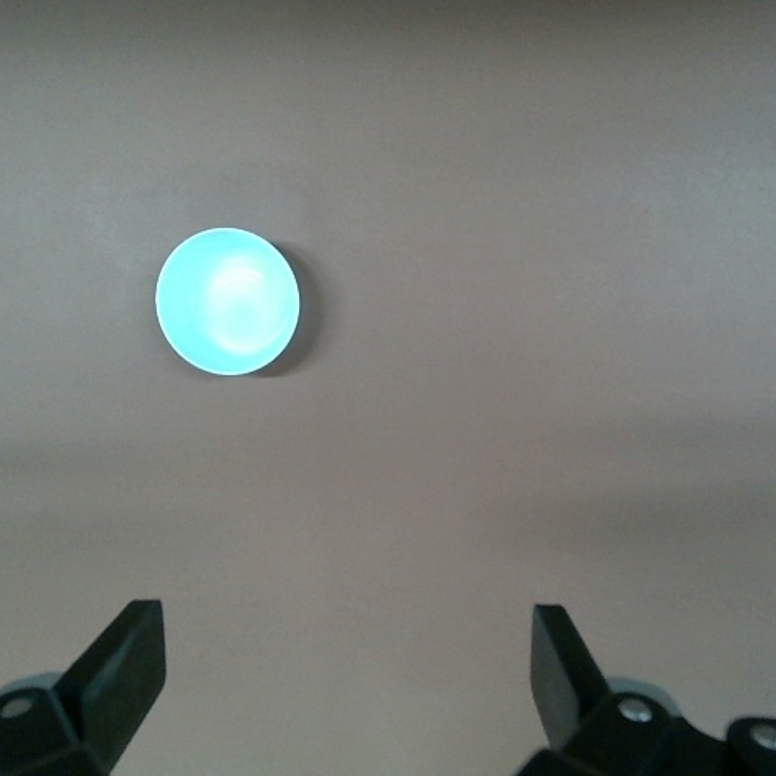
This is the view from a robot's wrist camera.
- the blue bowl span across (centimeters): 11.9
- camera depth of the blue bowl (centimeters): 54.8
